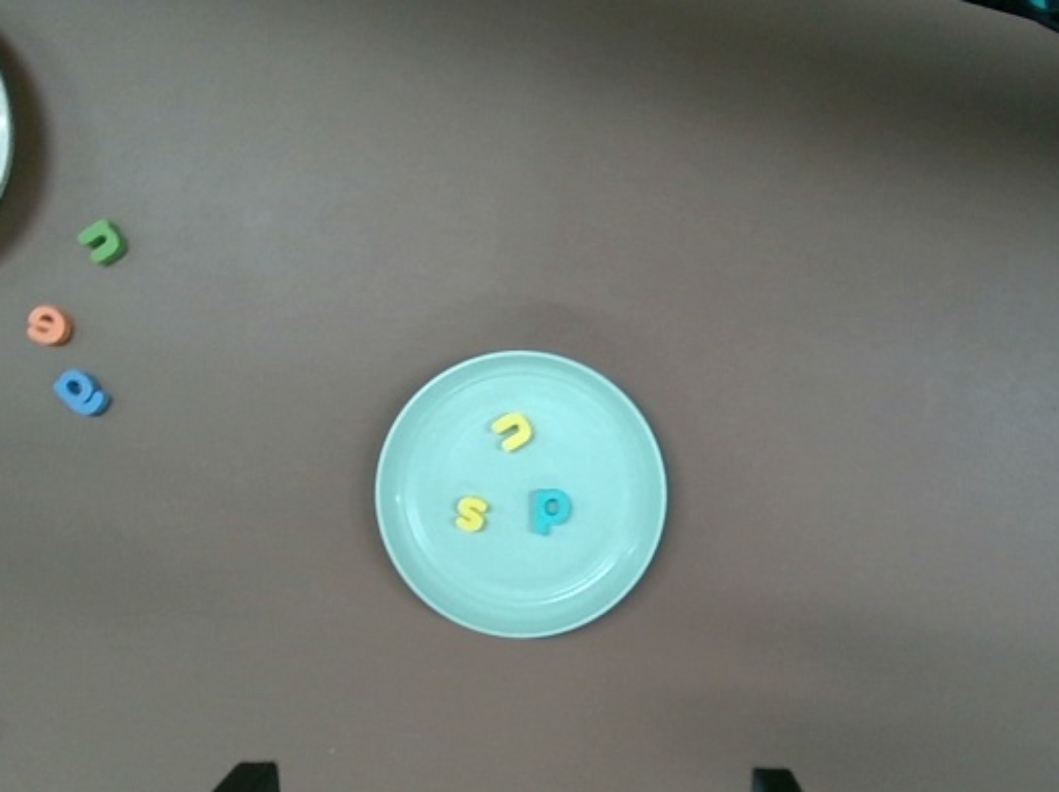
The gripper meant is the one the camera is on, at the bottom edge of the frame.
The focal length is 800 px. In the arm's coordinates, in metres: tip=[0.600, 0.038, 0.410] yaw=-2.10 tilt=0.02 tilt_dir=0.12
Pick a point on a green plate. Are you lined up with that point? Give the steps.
Green plate: pixel (440, 584)
Spot straight below the gripper: (562, 522)
Gap right in the image: about -0.088 m
Gap up in the image: about -0.044 m
Image right, in the arm's axes = (cos(yaw), sin(yaw)) = (cos(-2.10), sin(-2.10)) = (-0.505, -0.863)
Image up, in the arm's axes = (-sin(yaw), cos(yaw)) = (0.863, -0.505)
Move = gap right * image right + gap up * image up = -0.088 * (-0.505, -0.863) + (-0.044) * (0.863, -0.505) = (0.006, 0.098) m
Goal = tip + move = (0.600, 0.038) + (0.006, 0.098) = (0.606, 0.136) m
Length of the move = sqrt(0.006^2 + 0.098^2) = 0.098 m
Lined up (within 0.02 m)? 0.098 >= 0.02, so no
